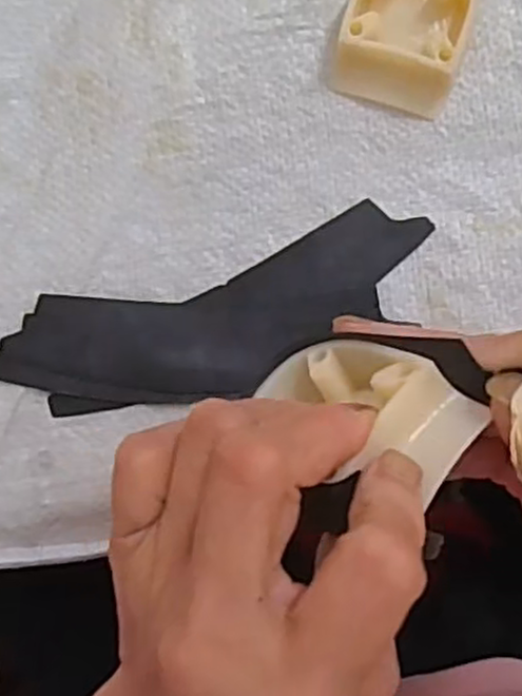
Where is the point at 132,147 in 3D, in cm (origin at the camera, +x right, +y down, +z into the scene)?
(-5.0, -7.9, 29.5)

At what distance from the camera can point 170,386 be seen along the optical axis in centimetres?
28.9

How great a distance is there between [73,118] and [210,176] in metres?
0.060

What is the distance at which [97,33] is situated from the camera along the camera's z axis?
11.78 inches

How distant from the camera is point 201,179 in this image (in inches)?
11.62

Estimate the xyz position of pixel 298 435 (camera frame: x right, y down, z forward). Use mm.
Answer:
(8, 19, 166)

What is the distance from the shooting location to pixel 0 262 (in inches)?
11.90

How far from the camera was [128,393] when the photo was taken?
294 millimetres

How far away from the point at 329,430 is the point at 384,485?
0.059 ft

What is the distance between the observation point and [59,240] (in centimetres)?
29.9

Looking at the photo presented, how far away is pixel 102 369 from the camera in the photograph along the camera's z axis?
293 millimetres

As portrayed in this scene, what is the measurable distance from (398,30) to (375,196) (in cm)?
6.3

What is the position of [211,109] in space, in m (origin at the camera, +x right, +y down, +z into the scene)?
(-0.019, -0.094, 0.294)

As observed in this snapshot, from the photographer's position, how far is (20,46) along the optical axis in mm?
302

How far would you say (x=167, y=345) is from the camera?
0.289m

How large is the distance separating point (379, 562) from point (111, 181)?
19.9 cm
